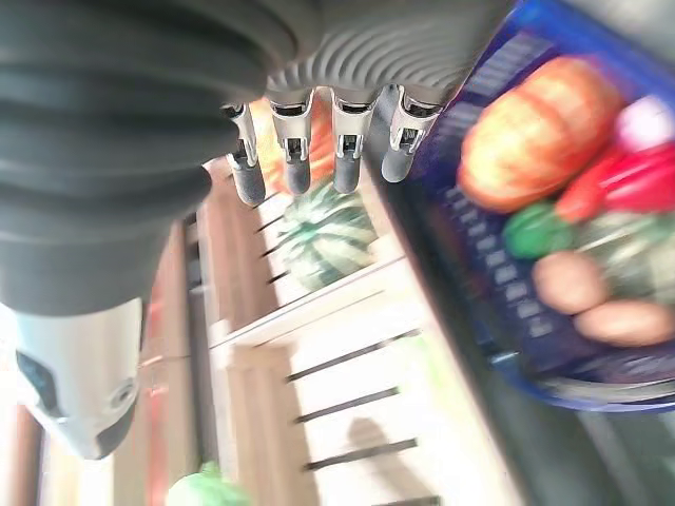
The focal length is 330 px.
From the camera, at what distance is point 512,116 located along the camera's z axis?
44.7 centimetres

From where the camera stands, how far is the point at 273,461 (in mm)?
584

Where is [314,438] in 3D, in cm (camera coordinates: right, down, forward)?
(-1.2, 31.5, 62.3)

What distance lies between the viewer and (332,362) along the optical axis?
64.3 cm

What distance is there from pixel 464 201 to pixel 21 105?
62.9 cm

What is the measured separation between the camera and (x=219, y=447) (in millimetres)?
559

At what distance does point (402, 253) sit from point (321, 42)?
1.432 ft

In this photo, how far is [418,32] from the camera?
0.071 m

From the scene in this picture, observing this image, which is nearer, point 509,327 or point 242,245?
point 509,327

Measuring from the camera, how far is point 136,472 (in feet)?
1.566

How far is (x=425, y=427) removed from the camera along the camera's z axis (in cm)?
45.7

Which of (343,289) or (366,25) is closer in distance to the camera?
(366,25)

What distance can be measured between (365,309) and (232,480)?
35.1 centimetres

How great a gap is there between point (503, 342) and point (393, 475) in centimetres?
27.4

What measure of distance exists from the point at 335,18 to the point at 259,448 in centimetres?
63.3

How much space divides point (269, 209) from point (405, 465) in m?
0.617

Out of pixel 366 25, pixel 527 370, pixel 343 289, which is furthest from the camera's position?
pixel 343 289

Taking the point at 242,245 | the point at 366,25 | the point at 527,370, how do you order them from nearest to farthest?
the point at 366,25 < the point at 527,370 < the point at 242,245

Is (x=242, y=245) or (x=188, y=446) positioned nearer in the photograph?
(x=188, y=446)

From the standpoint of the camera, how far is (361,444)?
0.573 metres

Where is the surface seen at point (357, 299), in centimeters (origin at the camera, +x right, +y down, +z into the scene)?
(6.2, 5.3, 57.6)

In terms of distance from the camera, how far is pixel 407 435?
537mm

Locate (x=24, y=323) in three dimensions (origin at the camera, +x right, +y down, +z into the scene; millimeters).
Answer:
(-46, 8, 52)
